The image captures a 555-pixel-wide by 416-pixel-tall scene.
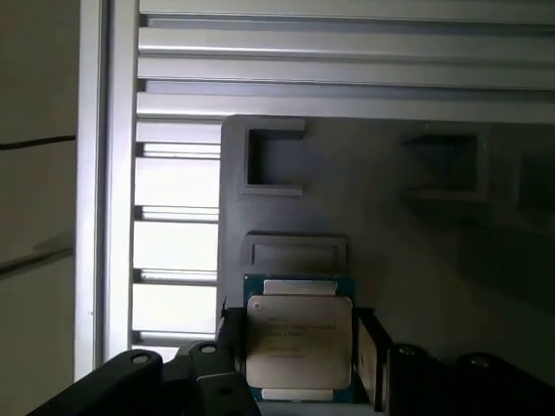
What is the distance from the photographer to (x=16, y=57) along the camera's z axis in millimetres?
1033

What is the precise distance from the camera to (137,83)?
0.237 metres

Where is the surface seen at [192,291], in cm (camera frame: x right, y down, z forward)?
(-5.4, 5.2, 24.2)

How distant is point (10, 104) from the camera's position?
103.9 cm

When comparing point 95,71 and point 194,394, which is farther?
point 95,71

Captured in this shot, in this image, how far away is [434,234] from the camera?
23.5 cm

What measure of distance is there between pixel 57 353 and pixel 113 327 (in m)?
1.036

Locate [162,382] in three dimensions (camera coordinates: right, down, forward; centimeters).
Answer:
(-3.1, 4.8, 10.5)

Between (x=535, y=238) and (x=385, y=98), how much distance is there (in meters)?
0.117

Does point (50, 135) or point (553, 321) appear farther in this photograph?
point (50, 135)

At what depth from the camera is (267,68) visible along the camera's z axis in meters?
0.236

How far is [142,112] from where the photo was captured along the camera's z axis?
237 millimetres

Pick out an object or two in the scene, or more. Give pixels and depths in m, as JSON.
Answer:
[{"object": "cpu", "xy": [298, 341], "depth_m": 0.155}]

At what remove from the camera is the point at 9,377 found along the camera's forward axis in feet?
3.551

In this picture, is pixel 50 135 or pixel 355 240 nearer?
pixel 355 240

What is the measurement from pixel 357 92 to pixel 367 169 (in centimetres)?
4.9

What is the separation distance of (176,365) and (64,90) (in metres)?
1.140

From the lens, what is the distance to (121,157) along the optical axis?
238mm
